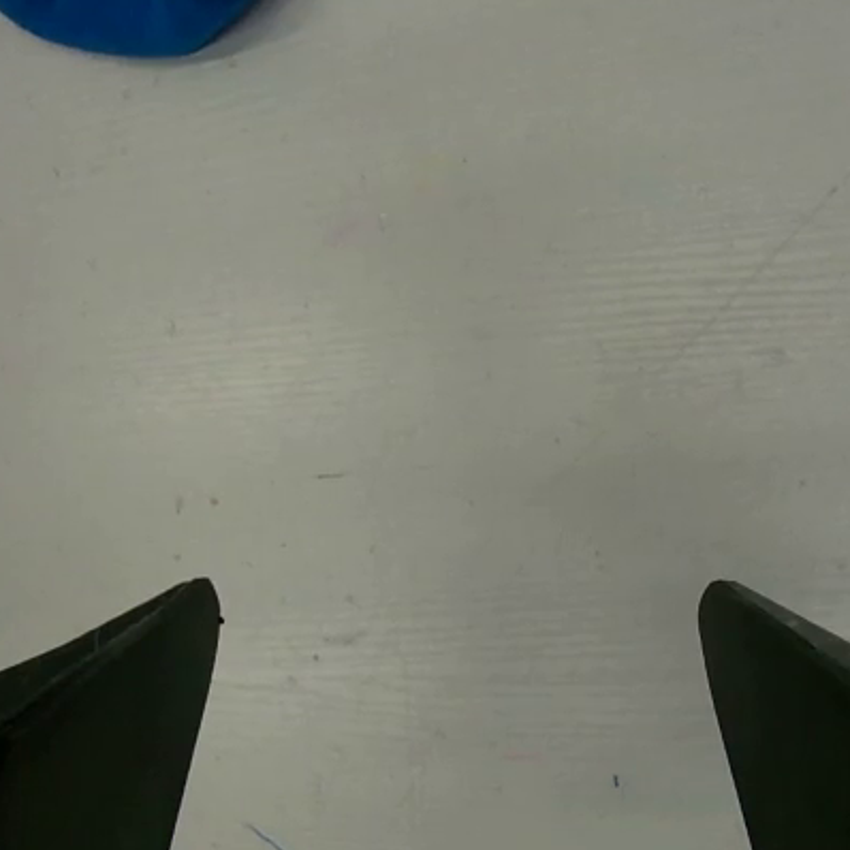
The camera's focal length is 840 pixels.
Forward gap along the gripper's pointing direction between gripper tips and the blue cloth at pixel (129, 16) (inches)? 8.7 inches ahead.
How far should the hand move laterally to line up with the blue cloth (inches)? Approximately 4.4 inches to the left.
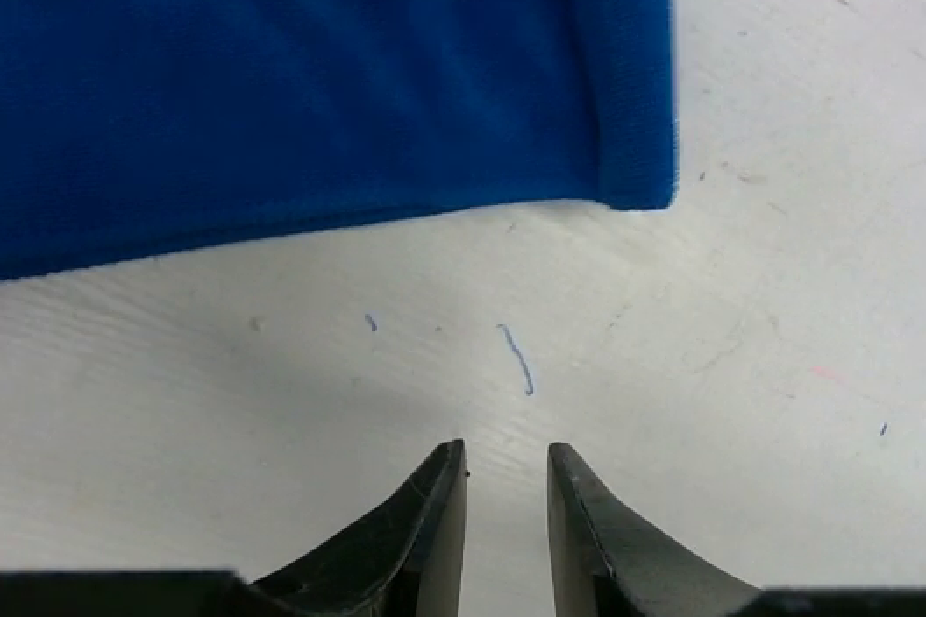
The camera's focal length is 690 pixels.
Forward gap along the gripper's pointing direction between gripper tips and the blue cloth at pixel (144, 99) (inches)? 2.9 inches ahead.
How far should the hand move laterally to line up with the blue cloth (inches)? Approximately 3.4 inches to the left.
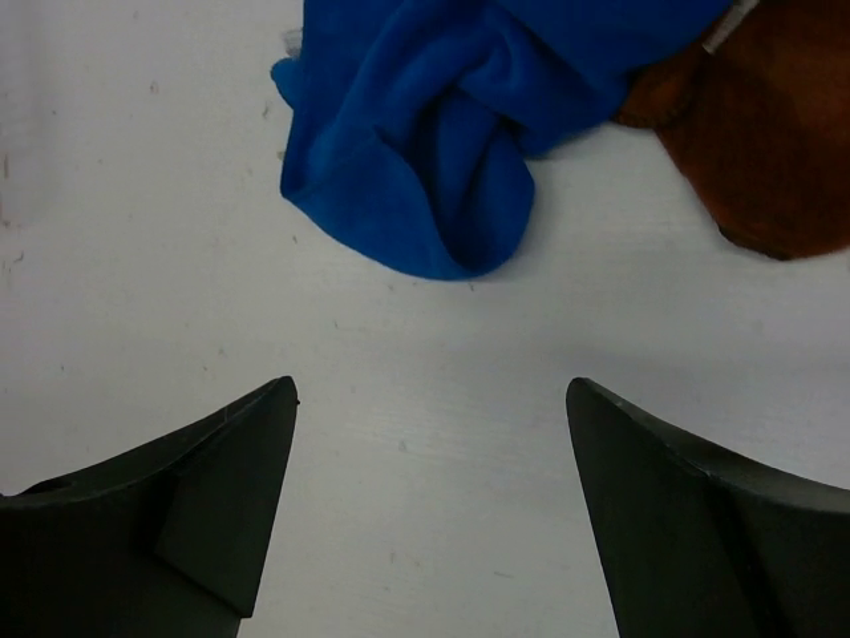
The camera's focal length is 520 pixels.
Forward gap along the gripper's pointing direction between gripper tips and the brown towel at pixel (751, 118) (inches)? 3.9 inches ahead.
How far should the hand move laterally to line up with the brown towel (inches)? Approximately 4.6 inches to the right.
